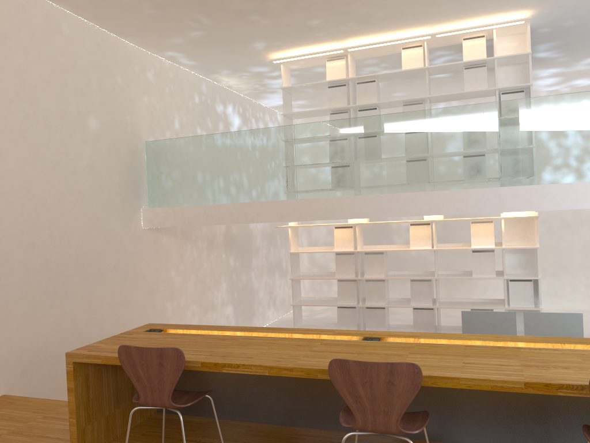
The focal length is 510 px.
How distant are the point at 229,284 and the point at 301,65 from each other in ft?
10.9

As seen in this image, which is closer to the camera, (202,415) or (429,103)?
(202,415)

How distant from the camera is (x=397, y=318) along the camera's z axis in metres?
8.92

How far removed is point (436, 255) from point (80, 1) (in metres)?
4.51

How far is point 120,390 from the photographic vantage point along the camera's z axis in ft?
10.4

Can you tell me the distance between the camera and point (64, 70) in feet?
15.7

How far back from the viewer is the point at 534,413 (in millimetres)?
2680

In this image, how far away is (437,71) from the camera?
5.95m

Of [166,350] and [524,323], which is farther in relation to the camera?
[524,323]

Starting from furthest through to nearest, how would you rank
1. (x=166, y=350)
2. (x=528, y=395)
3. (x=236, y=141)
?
(x=236, y=141), (x=528, y=395), (x=166, y=350)

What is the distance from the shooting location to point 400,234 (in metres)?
10.1

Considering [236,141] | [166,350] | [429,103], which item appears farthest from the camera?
[429,103]

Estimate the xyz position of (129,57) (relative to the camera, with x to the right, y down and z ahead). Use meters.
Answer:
(-1.84, -1.82, 5.68)

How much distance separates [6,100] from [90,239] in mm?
1469

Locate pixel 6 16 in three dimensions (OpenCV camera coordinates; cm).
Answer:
(-237, -168, 420)

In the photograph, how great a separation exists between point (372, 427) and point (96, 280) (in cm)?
372

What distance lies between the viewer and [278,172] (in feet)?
17.4

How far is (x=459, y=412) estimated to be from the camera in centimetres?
281

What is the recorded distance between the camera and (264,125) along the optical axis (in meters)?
9.15

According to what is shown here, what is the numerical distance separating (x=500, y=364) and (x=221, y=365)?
1.29 meters

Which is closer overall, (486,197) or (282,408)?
(282,408)

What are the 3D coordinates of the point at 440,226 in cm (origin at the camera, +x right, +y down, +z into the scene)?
(279, 11, 981)

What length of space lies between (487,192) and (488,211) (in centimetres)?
17
